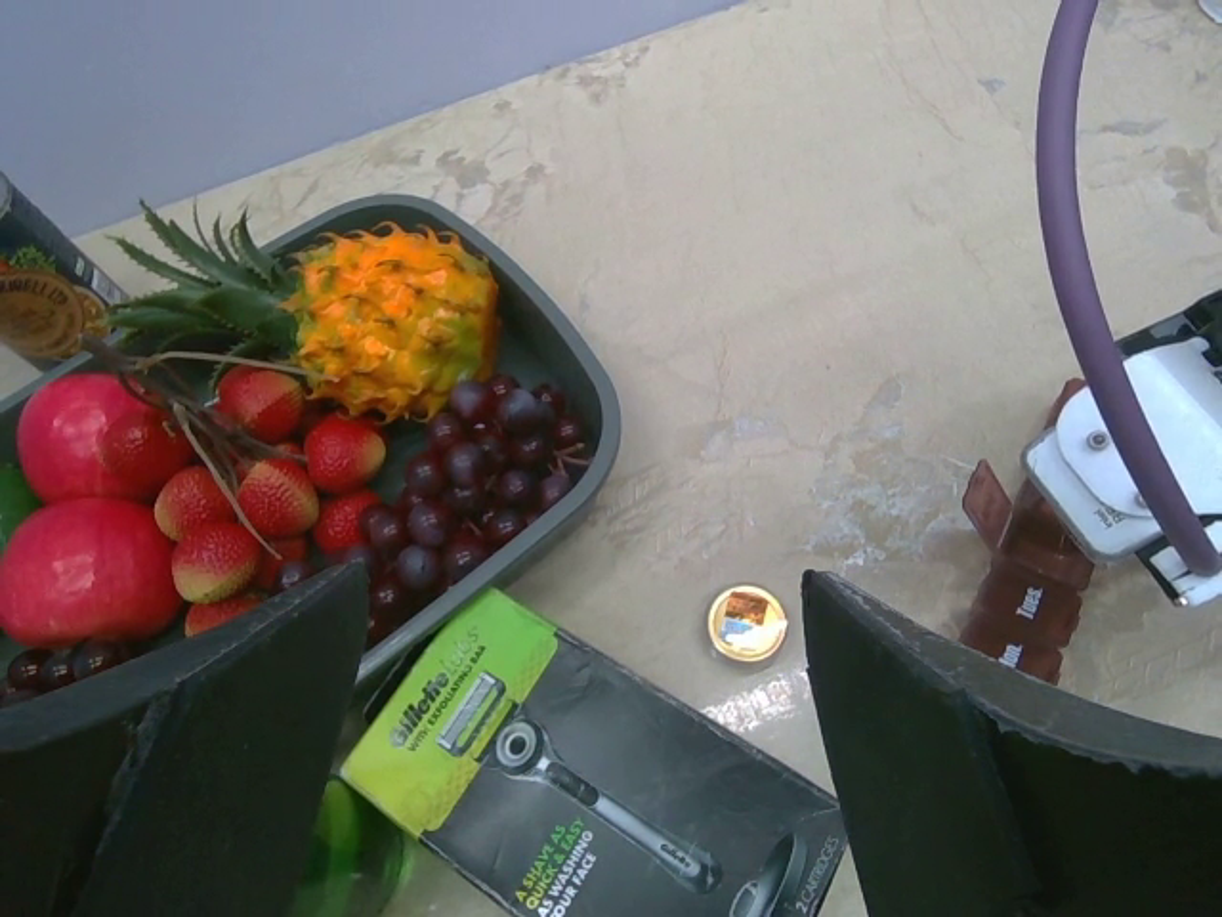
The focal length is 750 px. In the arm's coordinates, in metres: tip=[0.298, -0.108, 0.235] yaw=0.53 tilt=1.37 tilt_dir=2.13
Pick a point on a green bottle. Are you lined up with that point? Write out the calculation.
Green bottle: at (358, 868)
Spot straight below the gripper: (654, 737)
Error right in the image ≈ -0.112 m
Error up in the image ≈ -0.045 m
Image right, in the arm's axes = (cos(yaw), sin(yaw)) = (cos(0.53), sin(0.53)) = (0.863, 0.506)
Image up, in the arm's axes = (-sin(yaw), cos(yaw)) = (-0.506, 0.863)
Move = error right · image right + error up · image up = -0.112 · (0.863, 0.506) + (-0.045) · (-0.506, 0.863) = (-0.074, -0.096) m
Target = tip + move = (0.298, -0.108) + (-0.074, -0.096) = (0.224, -0.204) m
Distance to move = √((-0.074)² + (-0.096)²) = 0.121 m
Lined up (within 0.02 m)? 0.121 ≥ 0.02, so no
